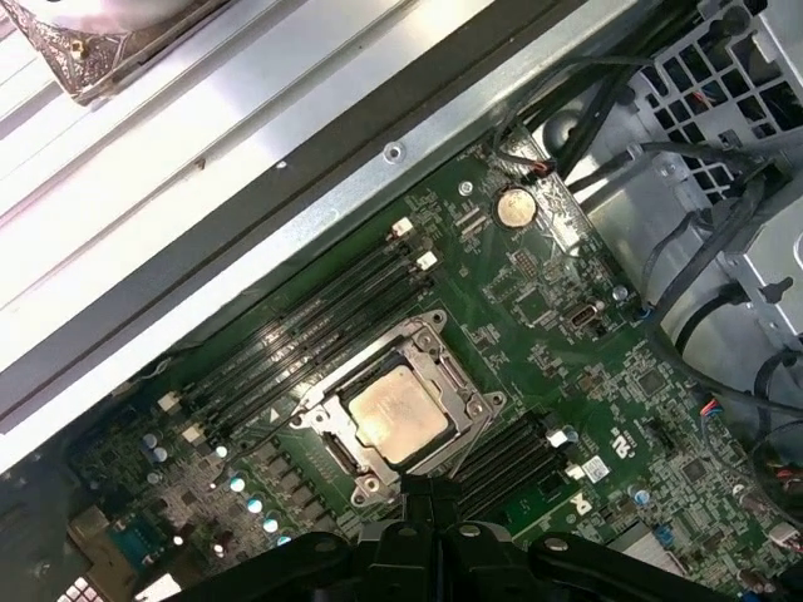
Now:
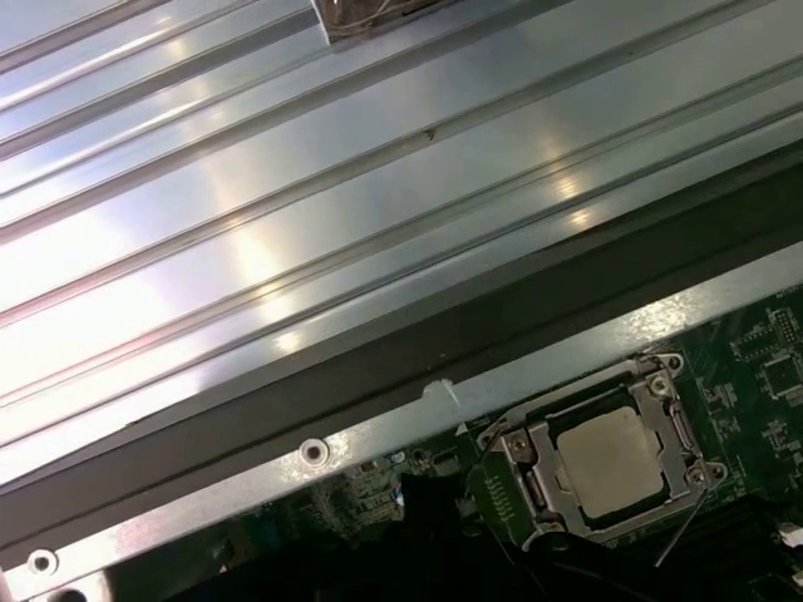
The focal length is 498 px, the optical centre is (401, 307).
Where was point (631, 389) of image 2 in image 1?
[401, 350]
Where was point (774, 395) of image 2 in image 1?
[530, 324]
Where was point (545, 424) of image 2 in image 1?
[335, 397]
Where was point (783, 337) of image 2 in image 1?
[526, 274]
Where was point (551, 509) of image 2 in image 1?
[361, 465]
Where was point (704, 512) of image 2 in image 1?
[495, 435]
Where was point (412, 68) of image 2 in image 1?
[163, 110]
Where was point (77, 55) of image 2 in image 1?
out of view
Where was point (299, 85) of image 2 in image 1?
[67, 150]
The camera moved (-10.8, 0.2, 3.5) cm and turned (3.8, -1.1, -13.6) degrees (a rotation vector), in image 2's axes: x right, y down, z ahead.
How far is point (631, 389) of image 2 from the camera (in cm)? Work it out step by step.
Same point in image 1: (401, 350)
Lens distortion: small
Corrected for the turn = (401, 350) rotated by (-3.8, 1.1, 13.6) degrees = (396, 383)
Disparity in x = 396 - 631 = -235 px
Pixels from centre = 396 - 401 = -5 px
Depth = (focal length · move right - pixels from centre · move ahead) / disparity = (498 · (-10.8) - (-5) · 3.5) / (-235) = (-5378.4 - (-17.5)) / (-235) = -5360.9 / (-235) = 22.8 cm
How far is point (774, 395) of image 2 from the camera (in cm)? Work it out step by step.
Same point in image 1: (530, 324)
Lens distortion: small
Corrected for the turn = (530, 324) rotated by (-3.8, 1.1, 13.6) degrees = (529, 388)
Disparity in x = 529 - 774 = -245 px
Pixels from centre = 529 - 401 = 128 px
Depth = (focal length · move right - pixels from centre · move ahead) / disparity = (498 · (-10.8) - 128 · 3.5) / (-245) = (-5378.4 - 448) / (-245) = -5826.4 / (-245) = 23.8 cm
